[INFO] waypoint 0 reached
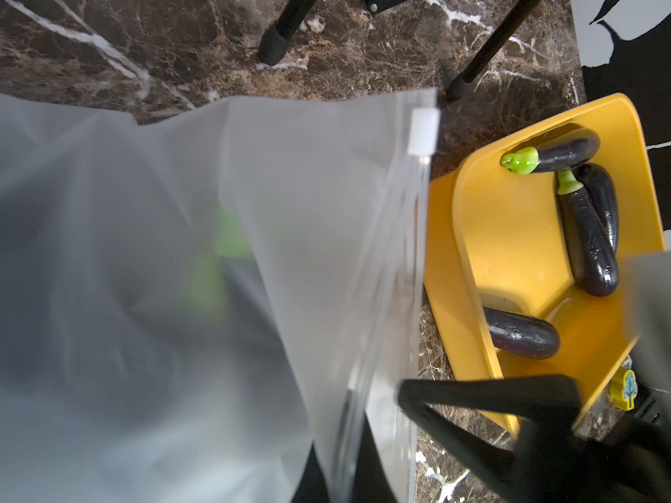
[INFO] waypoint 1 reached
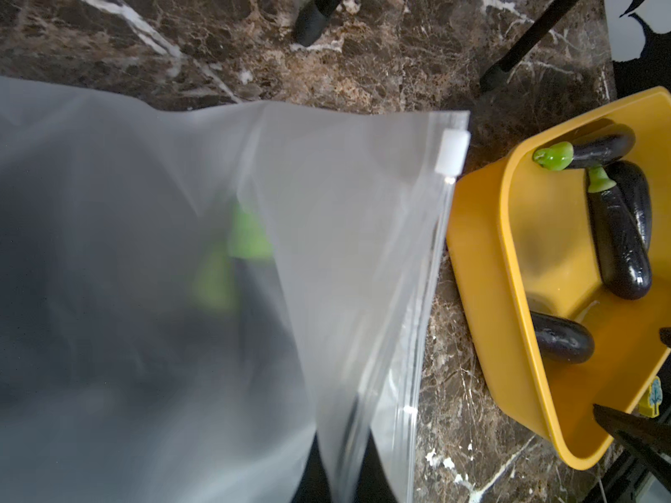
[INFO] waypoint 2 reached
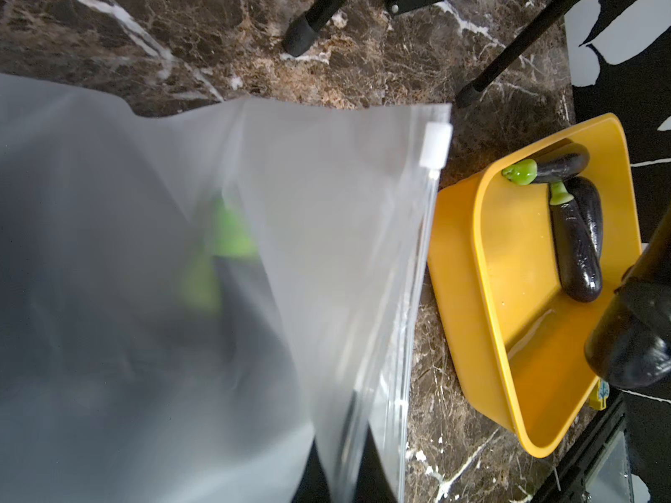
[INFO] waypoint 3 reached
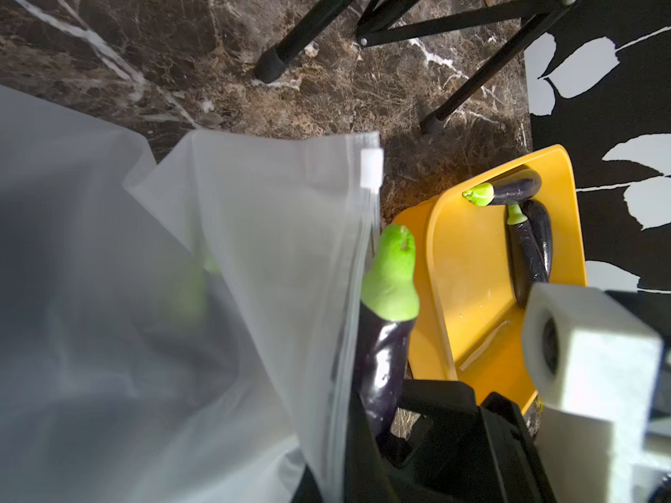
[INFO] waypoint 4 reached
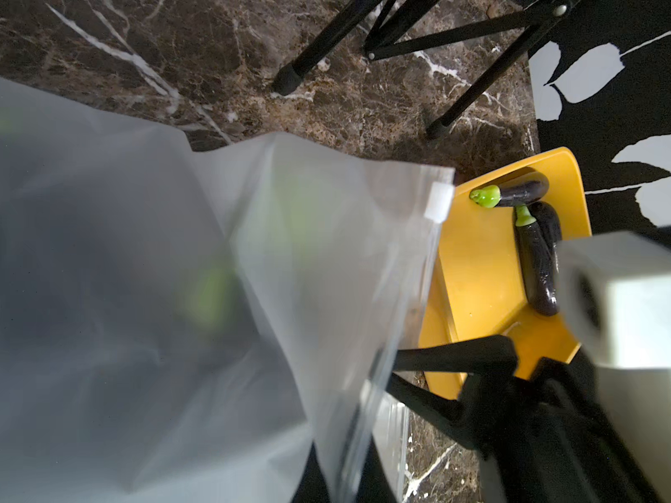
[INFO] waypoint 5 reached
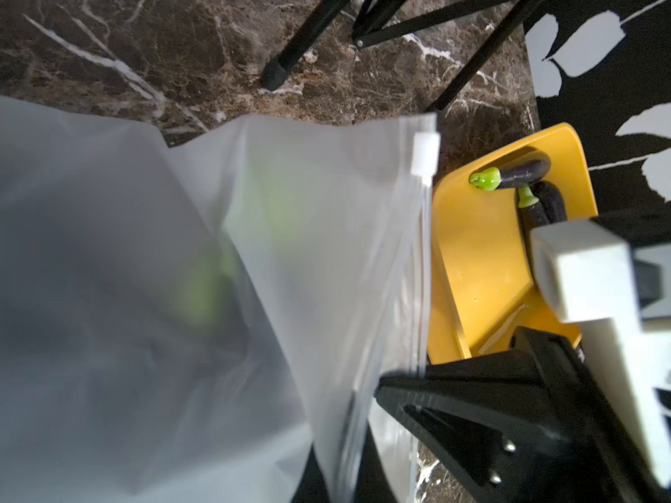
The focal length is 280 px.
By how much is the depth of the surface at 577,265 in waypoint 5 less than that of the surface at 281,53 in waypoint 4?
16.6cm

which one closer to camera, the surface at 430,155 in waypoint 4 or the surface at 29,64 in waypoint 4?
The surface at 29,64 in waypoint 4

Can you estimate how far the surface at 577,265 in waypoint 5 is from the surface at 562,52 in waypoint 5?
66.0cm

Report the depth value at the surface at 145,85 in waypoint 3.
18.1cm

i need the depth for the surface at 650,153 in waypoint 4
45.8cm

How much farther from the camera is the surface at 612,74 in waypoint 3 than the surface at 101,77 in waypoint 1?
31.3cm

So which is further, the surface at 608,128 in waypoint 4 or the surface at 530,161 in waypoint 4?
The surface at 608,128 in waypoint 4

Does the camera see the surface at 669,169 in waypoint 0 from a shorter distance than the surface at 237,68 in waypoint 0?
No

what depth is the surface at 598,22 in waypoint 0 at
45.8cm

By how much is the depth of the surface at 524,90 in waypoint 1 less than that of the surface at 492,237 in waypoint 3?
9.9cm

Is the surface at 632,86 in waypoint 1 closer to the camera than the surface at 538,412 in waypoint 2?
No

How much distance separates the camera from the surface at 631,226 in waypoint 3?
48.1cm

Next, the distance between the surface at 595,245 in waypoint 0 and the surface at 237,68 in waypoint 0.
44.1cm

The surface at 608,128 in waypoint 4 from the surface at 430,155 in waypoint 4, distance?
40.5cm

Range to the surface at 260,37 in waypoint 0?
21.4cm

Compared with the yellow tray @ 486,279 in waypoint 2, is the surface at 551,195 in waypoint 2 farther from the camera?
Yes

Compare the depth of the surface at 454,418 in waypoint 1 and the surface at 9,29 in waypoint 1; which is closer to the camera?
The surface at 9,29 in waypoint 1

